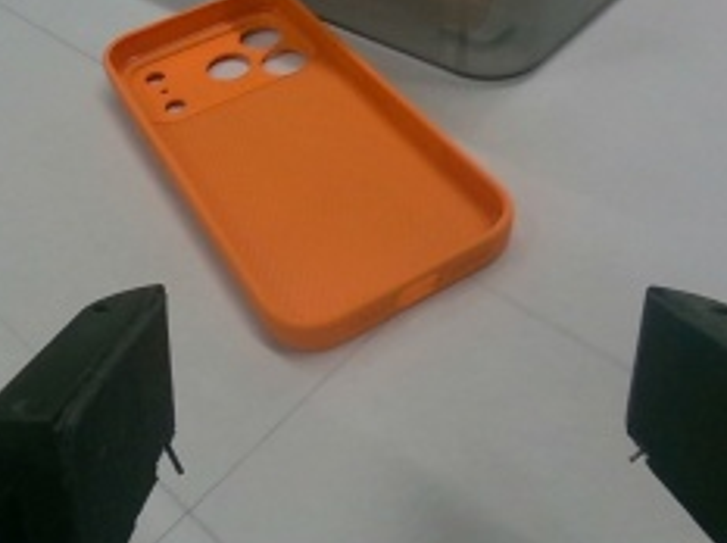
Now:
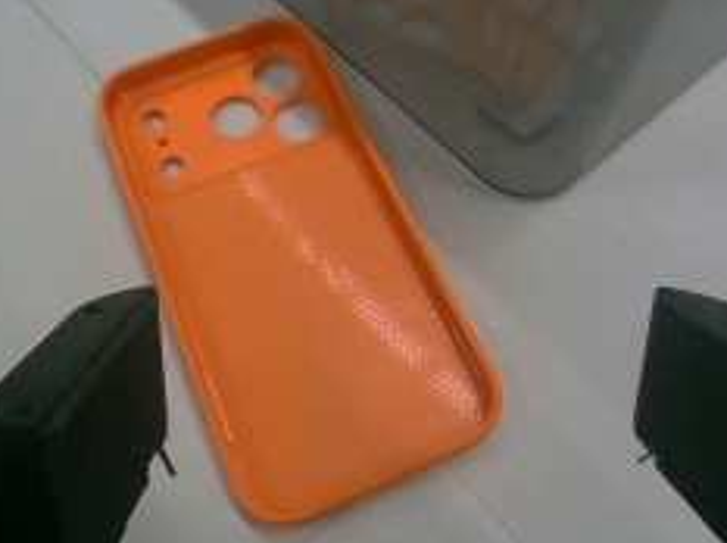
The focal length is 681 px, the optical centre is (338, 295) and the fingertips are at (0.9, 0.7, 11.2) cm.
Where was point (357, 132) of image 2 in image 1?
[338, 51]
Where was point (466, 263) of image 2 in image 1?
[456, 134]
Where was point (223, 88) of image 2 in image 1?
[214, 50]
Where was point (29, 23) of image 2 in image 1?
[36, 37]
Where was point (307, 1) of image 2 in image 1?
out of view
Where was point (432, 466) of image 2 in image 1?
[458, 280]
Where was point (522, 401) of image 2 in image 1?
[532, 222]
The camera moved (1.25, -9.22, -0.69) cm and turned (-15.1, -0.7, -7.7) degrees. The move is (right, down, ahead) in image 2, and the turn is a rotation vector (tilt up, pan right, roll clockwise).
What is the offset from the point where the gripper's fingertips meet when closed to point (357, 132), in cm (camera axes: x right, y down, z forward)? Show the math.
In image 1: (338, 51)
Lens distortion: small
Corrected for the turn = (338, 51) rotated by (15.1, 0.7, 7.7) degrees = (398, -175)
Shift in y = -175 - 132 = -307 px
Pixels from centre = -175 - 295 = -470 px
Depth = (focal length * move down - pixels from centre * move ahead) / shift = (681 * (-9.22) - (-470) * (-0.69)) / (-307) = (-6278.82 - 324.3) / (-307) = -6603.12 / (-307) = 21.5 cm
Right of the camera = (x - centre x) * depth / focal length = (357 - 338) * 21.5 / 681 = 0.6 cm
Down from the camera = (y - centre y) * depth / focal length = (132 - 295) * 21.5 / 681 = -5.1 cm
From the fingertips = (right, down, depth) - fingertips = (0.6, -5.1, 21.5) - (0.9, 0.7, 11.2) = (-0.3, -5.8, 10.3) cm
Would closing now pinch that exact spot? no
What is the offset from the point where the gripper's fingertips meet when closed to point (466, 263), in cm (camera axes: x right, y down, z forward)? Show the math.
In image 1: (456, 134)
Lens distortion: small
Corrected for the turn = (456, 134) rotated by (15.1, 0.7, 7.7) degrees = (513, -53)
Shift in y = -53 - 263 = -316 px
Pixels from centre = -53 - 295 = -348 px
Depth = (focal length * move down - pixels from centre * move ahead) / shift = (681 * (-9.22) - (-348) * (-0.69)) / (-316) = (-6278.82 - 240.12) / (-316) = -6518.94 / (-316) = 20.6 cm
Right of the camera = (x - centre x) * depth / focal length = (466 - 338) * 20.6 / 681 = 3.9 cm
Down from the camera = (y - centre y) * depth / focal length = (263 - 295) * 20.6 / 681 = -1.0 cm
From the fingertips = (right, down, depth) - fingertips = (3.9, -1.0, 20.6) - (0.9, 0.7, 11.2) = (3.0, -1.7, 9.4) cm
Would closing now pinch that exact spot? no
